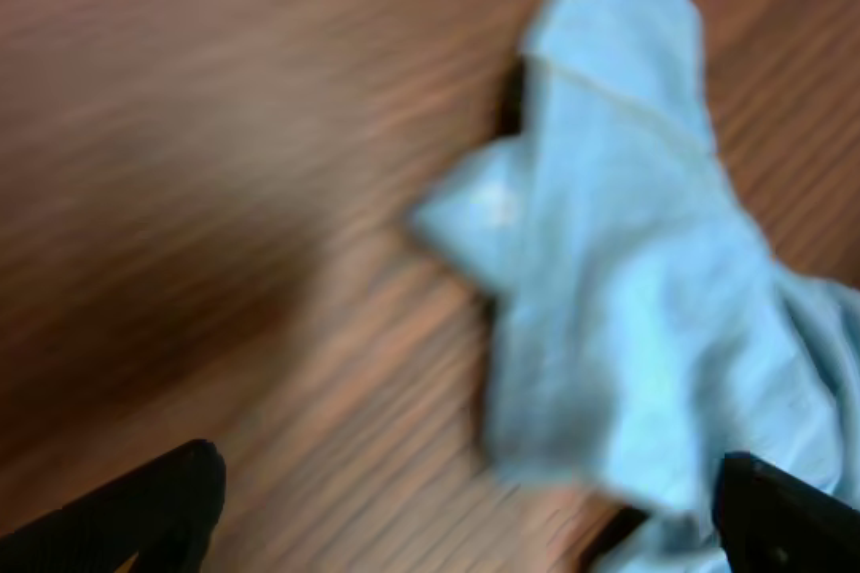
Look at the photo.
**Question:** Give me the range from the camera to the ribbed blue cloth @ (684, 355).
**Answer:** approx. 0.142 m

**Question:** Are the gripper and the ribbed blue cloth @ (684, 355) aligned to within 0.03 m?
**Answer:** no

